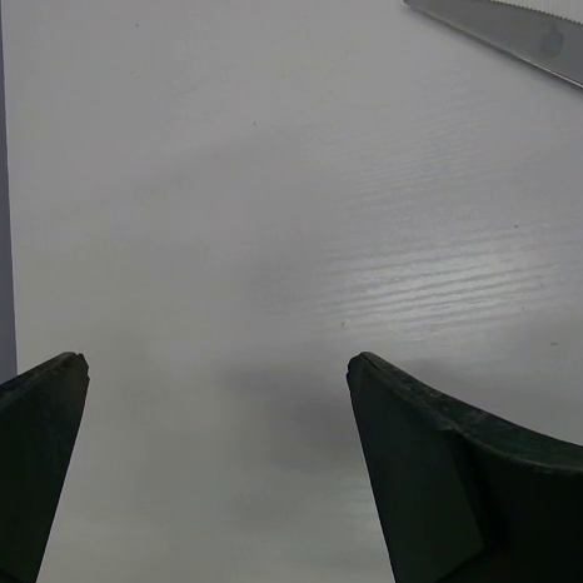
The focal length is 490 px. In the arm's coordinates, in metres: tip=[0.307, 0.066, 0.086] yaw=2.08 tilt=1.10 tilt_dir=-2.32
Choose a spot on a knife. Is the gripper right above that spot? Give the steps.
Knife: pixel (568, 49)
Spot straight below the gripper: (305, 362)
Gap right in the picture ≈ 0.101 m
Gap up in the picture ≈ 0.105 m
Picture right, in the arm's axes = (cos(yaw), sin(yaw)) = (cos(2.08), sin(2.08)) = (-0.487, 0.873)
Picture up, in the arm's axes = (-sin(yaw), cos(yaw)) = (-0.873, -0.487)
Move = gap right × picture right + gap up × picture up = 0.101 × (-0.487, 0.873) + 0.105 × (-0.873, -0.487) = (-0.141, 0.037) m
Target = tip + move = (0.307, 0.066) + (-0.141, 0.037) = (0.166, 0.103) m
Distance to move = √((-0.141)² + 0.037²) = 0.146 m
Lined up (within 0.02 m)? 0.146 ≥ 0.02, so no
